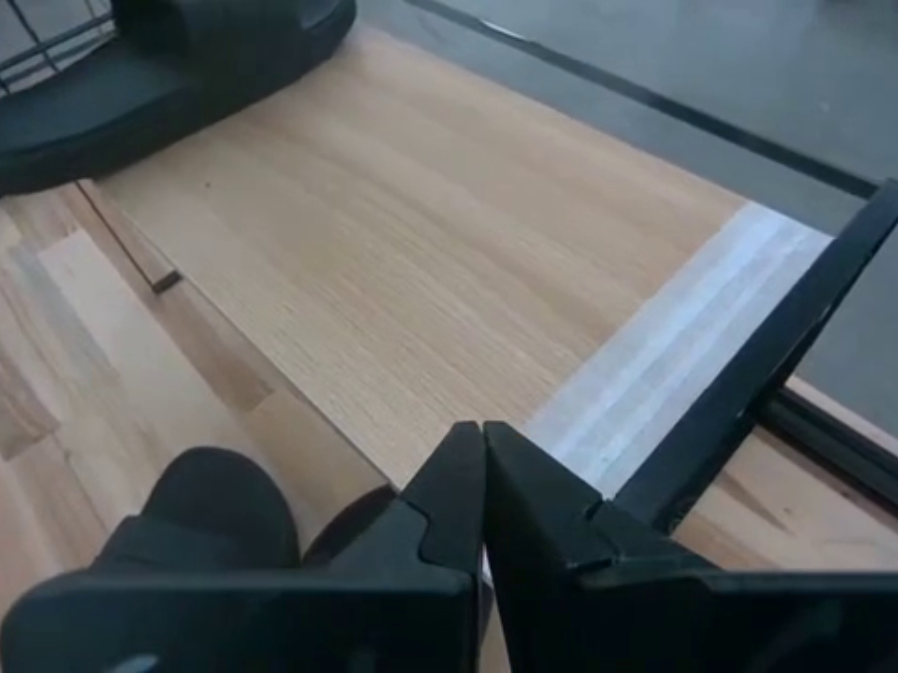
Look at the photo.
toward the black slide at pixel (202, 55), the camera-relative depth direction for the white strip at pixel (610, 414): farther
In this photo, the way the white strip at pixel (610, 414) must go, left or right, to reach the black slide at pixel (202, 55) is left.
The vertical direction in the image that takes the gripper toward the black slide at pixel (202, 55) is up.
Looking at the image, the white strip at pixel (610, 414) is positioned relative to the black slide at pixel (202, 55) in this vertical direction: down.
